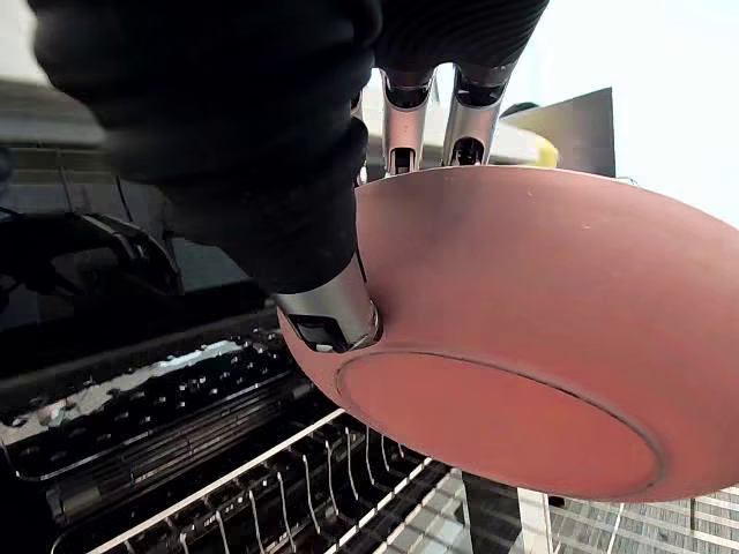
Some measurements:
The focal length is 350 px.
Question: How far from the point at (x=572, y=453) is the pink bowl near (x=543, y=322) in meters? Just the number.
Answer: 0.087

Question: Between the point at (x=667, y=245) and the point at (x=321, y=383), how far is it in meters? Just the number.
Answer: 0.141

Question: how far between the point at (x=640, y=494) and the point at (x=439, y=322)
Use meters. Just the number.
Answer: 0.121

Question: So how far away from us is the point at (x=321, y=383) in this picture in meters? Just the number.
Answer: 0.173

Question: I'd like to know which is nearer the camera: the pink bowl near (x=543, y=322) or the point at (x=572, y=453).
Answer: pink bowl near (x=543, y=322)

